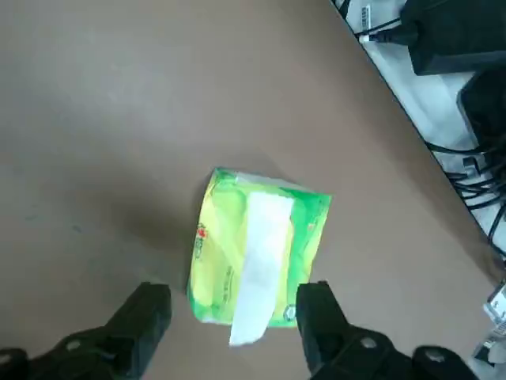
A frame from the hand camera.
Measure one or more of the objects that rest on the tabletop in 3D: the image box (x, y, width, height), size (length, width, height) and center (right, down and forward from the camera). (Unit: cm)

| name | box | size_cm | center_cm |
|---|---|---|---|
| green tissue packet | [187, 169, 144, 158] | [12.8, 10.9, 6.1] | [0.0, 5.1, 28.4] |

